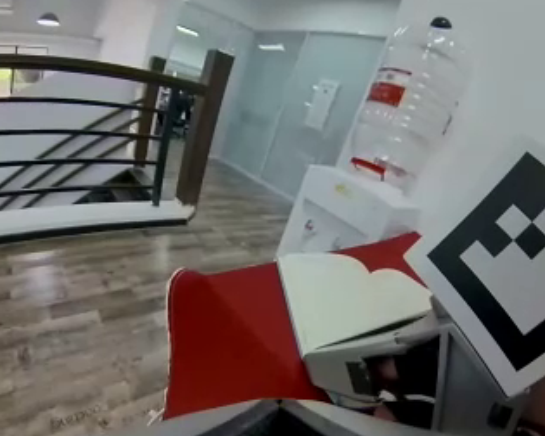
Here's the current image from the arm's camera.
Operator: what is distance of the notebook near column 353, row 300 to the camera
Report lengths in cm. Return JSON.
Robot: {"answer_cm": 28.1}
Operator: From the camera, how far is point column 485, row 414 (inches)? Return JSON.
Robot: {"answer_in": 2.2}
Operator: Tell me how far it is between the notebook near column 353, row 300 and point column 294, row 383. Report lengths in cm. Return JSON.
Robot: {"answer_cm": 13.7}
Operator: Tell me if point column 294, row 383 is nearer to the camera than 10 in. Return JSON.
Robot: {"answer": true}
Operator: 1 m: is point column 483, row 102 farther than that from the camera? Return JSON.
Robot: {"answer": false}
